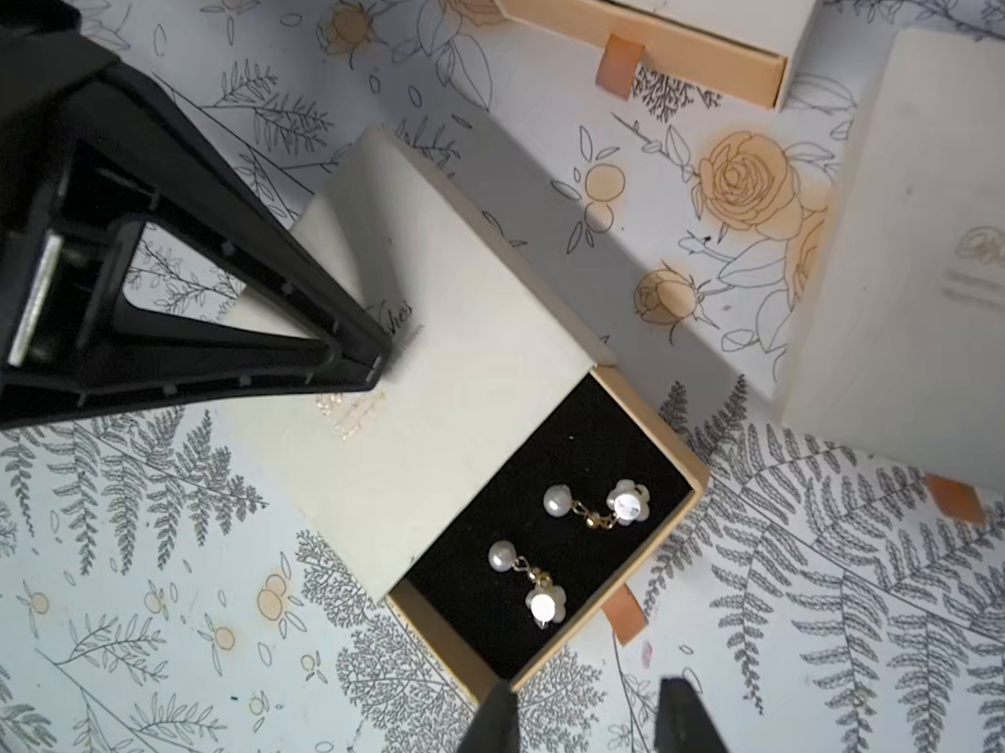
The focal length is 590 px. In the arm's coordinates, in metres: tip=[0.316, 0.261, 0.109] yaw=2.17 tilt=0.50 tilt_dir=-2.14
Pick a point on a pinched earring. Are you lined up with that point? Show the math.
Pinched earring: pixel (547, 602)
Going straight down, the gripper lands at: (638, 570)
Error right in the image: about -0.025 m
Error up in the image: about -0.011 m
Image right, in the arm's axes = (cos(yaw), sin(yaw)) = (cos(2.17), sin(2.17)) = (-0.564, 0.826)
Image up, in the arm's axes = (-sin(yaw), cos(yaw)) = (-0.826, -0.564)
Move = error right * image right + error up * image up = -0.025 * (-0.564, 0.826) + (-0.011) * (-0.826, -0.564) = (0.023, -0.014) m
Target = tip + move = (0.316, 0.261) + (0.023, -0.014) = (0.339, 0.247) m
Distance to move = sqrt(0.023^2 + (-0.014)^2) = 0.027 m
Lined up (within 0.02 m)? 0.027 >= 0.02, so no
